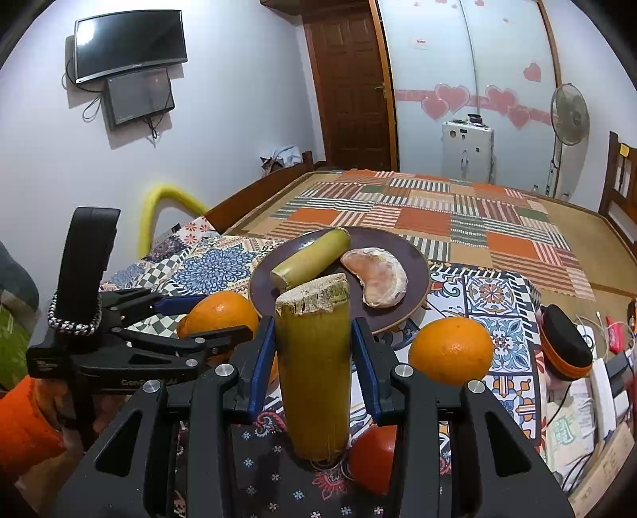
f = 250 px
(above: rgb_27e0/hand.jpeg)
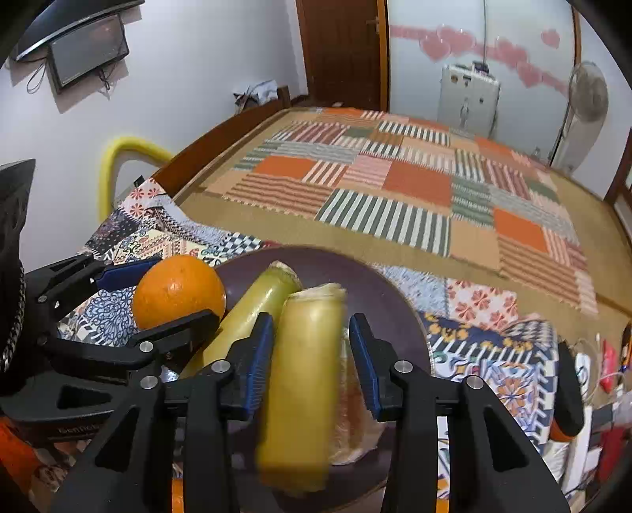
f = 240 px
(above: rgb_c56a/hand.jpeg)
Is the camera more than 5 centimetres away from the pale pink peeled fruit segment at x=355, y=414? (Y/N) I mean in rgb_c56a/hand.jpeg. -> Y.
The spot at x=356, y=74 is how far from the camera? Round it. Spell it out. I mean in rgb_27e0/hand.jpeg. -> Two hundred centimetres.
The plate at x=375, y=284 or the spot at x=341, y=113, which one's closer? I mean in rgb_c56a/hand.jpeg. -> The plate at x=375, y=284.
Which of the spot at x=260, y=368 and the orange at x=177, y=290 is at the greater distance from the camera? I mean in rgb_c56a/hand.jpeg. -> The orange at x=177, y=290.
